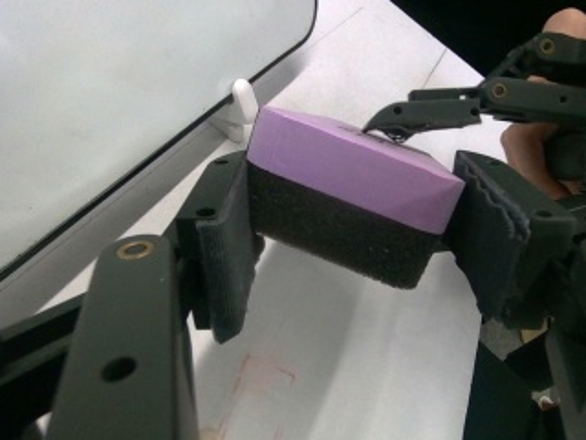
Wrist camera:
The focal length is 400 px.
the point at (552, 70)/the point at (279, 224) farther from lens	point at (552, 70)
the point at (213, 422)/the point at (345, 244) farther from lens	point at (213, 422)
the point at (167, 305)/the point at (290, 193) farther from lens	point at (290, 193)
